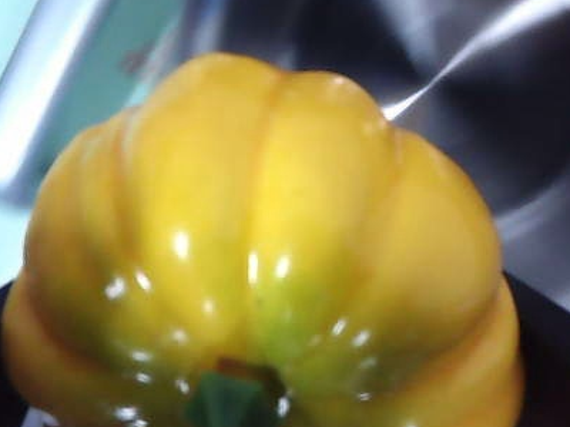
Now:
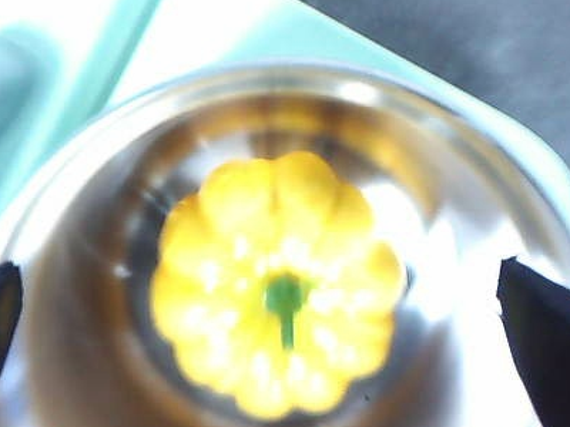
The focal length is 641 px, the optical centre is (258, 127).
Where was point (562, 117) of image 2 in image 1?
out of view
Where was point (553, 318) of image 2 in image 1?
on the gripper
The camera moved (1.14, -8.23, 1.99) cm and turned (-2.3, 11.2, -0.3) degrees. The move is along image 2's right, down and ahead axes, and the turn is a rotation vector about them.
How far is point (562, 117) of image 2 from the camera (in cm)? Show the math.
Same point in image 1: out of view, so can't triangulate
Depth by eye: about 29.1 cm
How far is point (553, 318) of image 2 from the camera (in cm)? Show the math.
Same point in image 1: it moves with the camera, so can't triangulate
Depth by eye: about 10.0 cm
